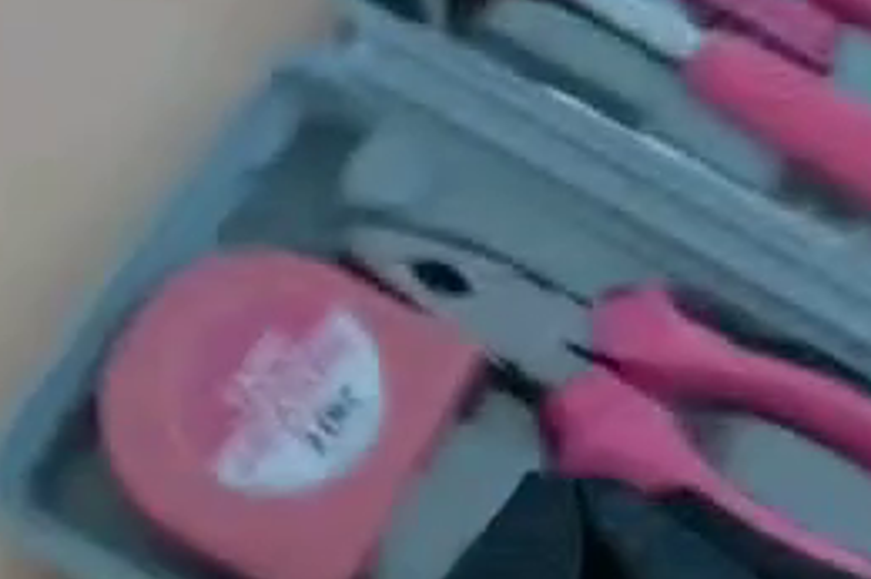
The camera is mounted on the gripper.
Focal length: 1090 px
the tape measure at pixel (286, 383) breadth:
2.4 in.
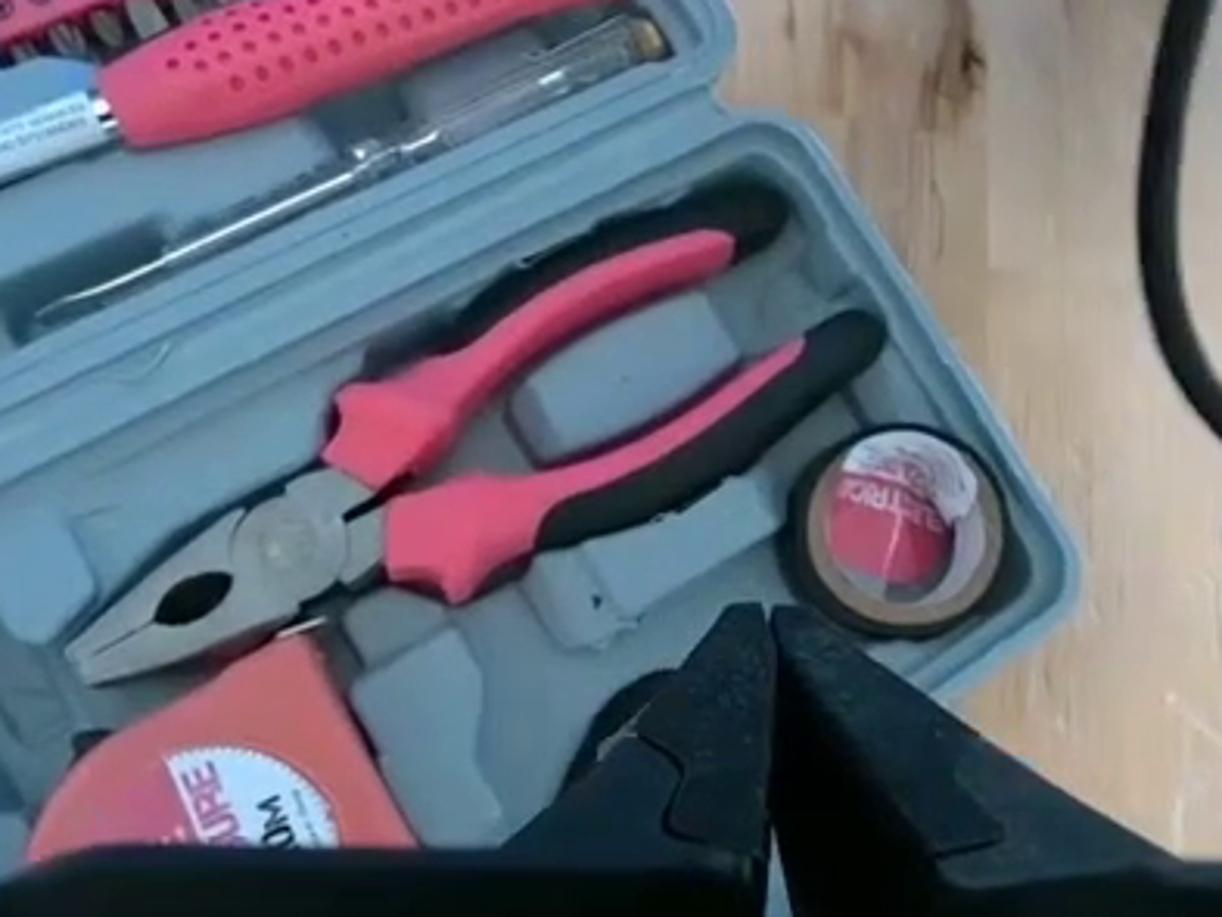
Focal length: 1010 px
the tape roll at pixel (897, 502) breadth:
1.8 in.
